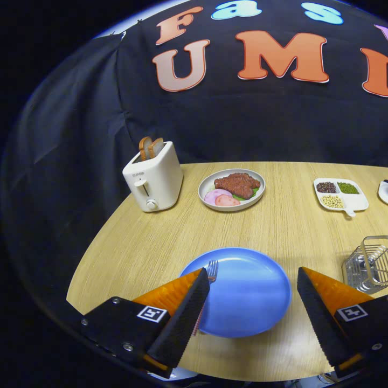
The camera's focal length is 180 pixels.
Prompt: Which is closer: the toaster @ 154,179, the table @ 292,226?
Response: The table

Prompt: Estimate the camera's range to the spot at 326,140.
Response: Roughly 52.1 cm

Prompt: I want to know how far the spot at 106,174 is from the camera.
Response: Roughly 92.7 cm

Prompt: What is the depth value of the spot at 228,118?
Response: Roughly 65.5 cm

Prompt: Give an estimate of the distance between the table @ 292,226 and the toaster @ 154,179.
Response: Roughly 36.5 cm

